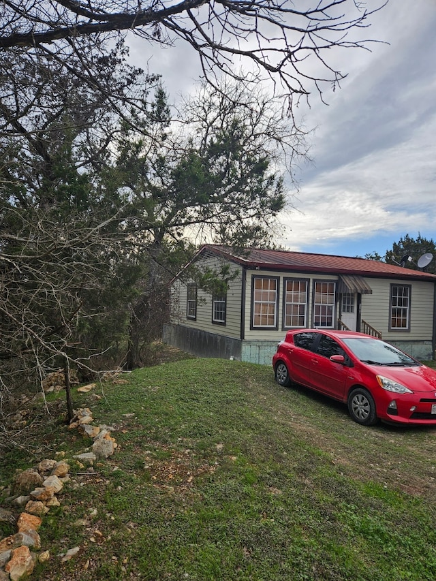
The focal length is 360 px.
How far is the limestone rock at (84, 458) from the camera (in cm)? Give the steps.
Opposite edges: (73, 456), (96, 460)
Actual size ≈ 23.4 cm
Size in the image = √((96 − 73)² + (460 − 456)²) = 23 px
Depth = focal length × actual size / size in the image = 360 × 23.4 / 23 = 366.3 cm
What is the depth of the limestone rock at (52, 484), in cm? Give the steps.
Opposite edges: (46, 478), (62, 488)
Actual size ≈ 16.1 cm
Size in the image = √((62 − 46)² + (488 − 478)²) = 19 px
Depth = focal length × actual size / size in the image = 360 × 16.1 / 19 = 305.1 cm
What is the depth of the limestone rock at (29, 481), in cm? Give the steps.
Opposite edges: (13, 480), (43, 480)
Actual size ≈ 25.5 cm
Size in the image = 43 − 13 = 30 px
Depth = focal length × actual size / size in the image = 360 × 25.5 / 30 = 306.0 cm
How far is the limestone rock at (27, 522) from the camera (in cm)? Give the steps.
Opposite edges: (16, 522), (41, 522)
Actual size ≈ 18.0 cm
Size in the image = 41 − 16 = 25 px
Depth = focal length × actual size / size in the image = 360 × 18.0 / 25 = 259.2 cm
